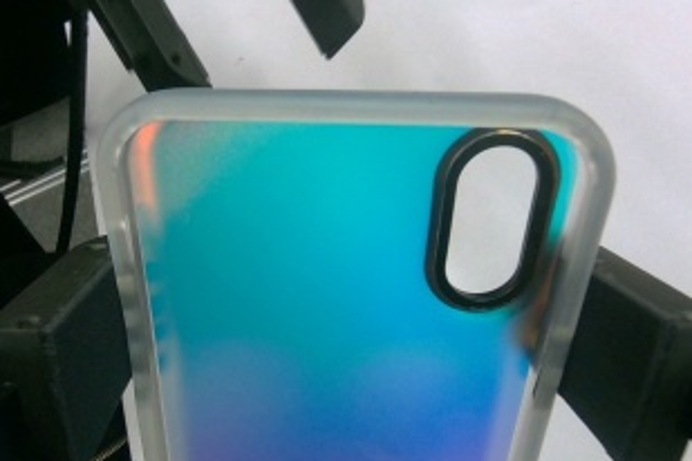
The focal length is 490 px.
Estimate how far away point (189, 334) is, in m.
0.090
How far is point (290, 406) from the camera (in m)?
0.095
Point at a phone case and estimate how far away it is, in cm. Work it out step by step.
Location: (325, 370)
Edges: (124, 313), (578, 313)
Span in pixels = 578 − 124 = 454 px
Actual span ≈ 7.9 cm
Depth = focal length × actual span / span in pixels = 490 × 7.9 / 454 = 8.5 cm
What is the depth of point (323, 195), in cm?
7.9
